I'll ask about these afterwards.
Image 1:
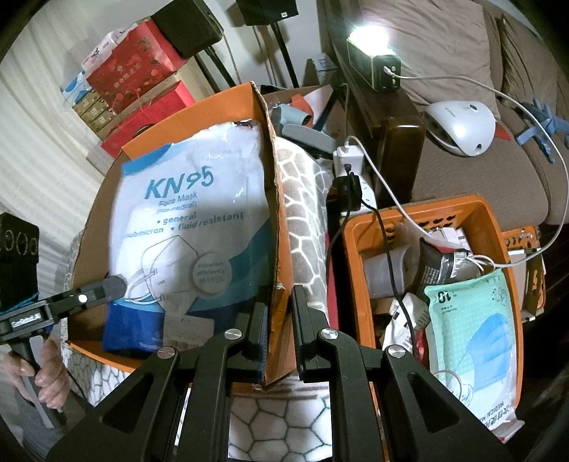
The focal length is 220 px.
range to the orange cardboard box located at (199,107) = 24 centimeters
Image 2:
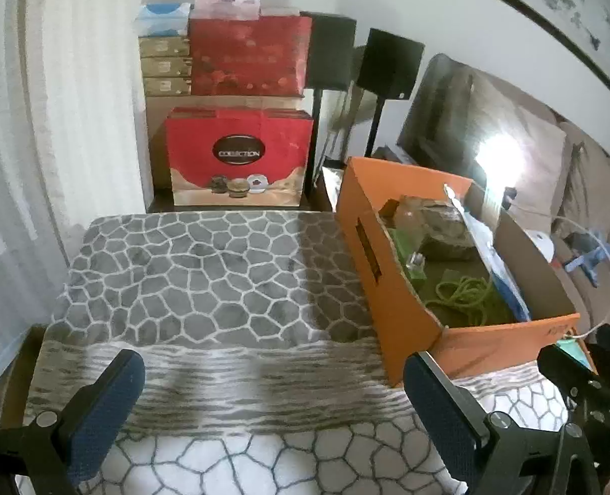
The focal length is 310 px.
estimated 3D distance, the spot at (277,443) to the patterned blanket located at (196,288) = 19 centimeters
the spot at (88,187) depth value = 42 centimeters
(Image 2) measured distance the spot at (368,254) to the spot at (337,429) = 19 centimeters
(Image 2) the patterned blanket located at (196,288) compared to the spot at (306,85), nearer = the patterned blanket located at (196,288)
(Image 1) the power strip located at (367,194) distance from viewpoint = 40 centimeters
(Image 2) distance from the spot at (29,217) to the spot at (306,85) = 73 centimeters
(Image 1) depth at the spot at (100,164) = 57 centimeters
